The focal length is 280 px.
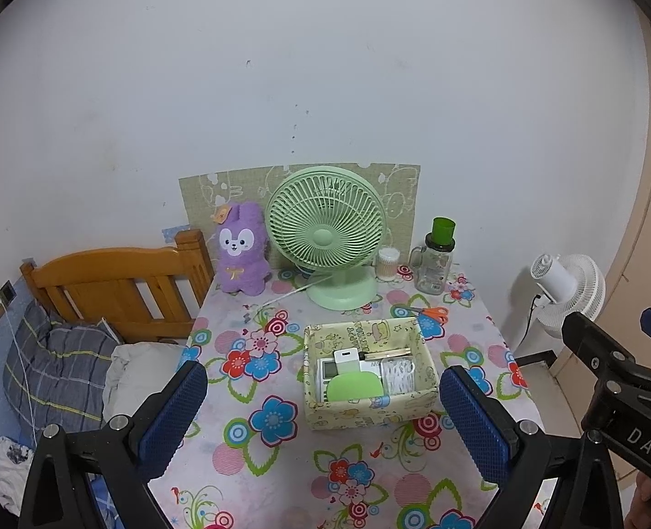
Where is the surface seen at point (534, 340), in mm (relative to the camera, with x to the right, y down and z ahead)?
(1079, 366, 1107)

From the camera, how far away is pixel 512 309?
0.931m

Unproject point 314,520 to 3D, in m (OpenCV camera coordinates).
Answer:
(-0.014, 0.356, 0.271)

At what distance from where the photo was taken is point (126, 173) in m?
0.585

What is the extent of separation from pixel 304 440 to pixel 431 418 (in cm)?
21.7

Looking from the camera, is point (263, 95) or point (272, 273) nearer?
point (263, 95)

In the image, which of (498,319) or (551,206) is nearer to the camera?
(551,206)

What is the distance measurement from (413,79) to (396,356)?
58.3 centimetres

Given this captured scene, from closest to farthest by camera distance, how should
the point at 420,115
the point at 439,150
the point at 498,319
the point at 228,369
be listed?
the point at 228,369
the point at 420,115
the point at 439,150
the point at 498,319

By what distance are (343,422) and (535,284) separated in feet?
3.073

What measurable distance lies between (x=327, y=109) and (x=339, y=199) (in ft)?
0.871

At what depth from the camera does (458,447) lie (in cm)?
34.9

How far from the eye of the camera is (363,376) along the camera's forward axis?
441mm

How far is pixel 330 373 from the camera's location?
0.464 metres

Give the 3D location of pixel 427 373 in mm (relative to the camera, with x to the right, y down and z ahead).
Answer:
(159, 167, 391)

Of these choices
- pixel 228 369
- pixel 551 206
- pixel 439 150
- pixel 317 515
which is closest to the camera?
pixel 317 515

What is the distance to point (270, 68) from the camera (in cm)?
49.1

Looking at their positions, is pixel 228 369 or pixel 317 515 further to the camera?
pixel 228 369

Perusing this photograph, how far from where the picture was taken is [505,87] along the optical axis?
49.7 cm

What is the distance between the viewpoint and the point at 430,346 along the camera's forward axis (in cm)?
53.5

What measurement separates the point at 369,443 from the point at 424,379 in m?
0.136

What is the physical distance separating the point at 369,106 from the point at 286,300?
496mm

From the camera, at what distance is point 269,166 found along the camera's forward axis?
0.624m
